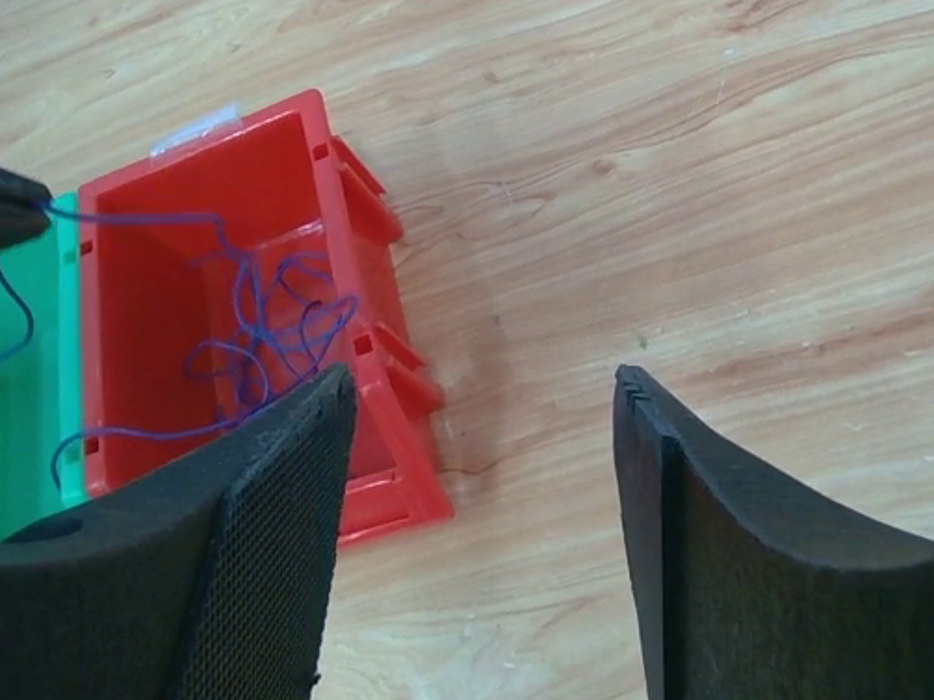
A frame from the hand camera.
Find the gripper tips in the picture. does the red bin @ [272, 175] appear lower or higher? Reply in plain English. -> The red bin @ [272, 175] is higher in the picture.
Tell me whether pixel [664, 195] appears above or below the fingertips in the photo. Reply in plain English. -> Pixel [664, 195] appears above the fingertips in the photo.
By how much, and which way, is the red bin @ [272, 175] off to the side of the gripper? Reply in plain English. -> Compared with the fingertips, the red bin sits off to the side by 10.8 cm to the left.
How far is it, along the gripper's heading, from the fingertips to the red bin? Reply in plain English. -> Ignoring sideways offset, the red bin is ahead of the fingertips along the tool axis by 19.3 cm.
